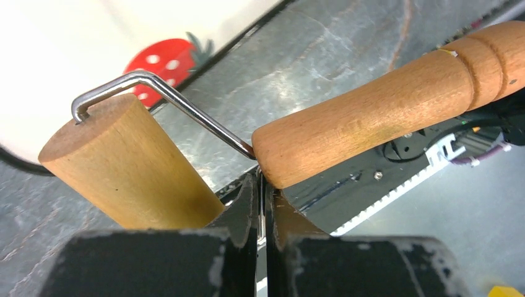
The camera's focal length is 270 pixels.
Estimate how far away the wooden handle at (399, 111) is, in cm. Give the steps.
Physical size ~ 2.4 cm
Opposite edges: (384, 75), (408, 132)
Size in the image = sqrt((408 - 384)**2 + (132 - 75)**2) = 62 px
Distance from the camera = focal length * physical size / size in the image = 270 * 2.4 / 62 = 10.5 cm
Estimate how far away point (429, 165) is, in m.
0.321
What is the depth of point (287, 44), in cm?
23.5
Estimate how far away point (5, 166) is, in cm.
21.9
